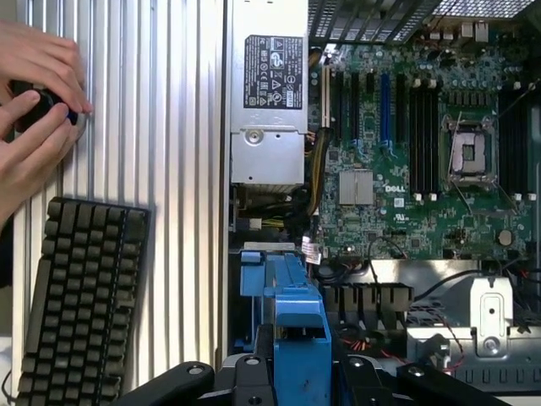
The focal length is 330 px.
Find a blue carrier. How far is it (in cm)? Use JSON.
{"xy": [296, 326], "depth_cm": 12.1}
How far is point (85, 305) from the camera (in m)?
0.400
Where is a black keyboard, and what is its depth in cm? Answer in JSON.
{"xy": [80, 304], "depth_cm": 40.1}
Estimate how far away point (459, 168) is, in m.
0.432
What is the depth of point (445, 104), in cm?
43.5
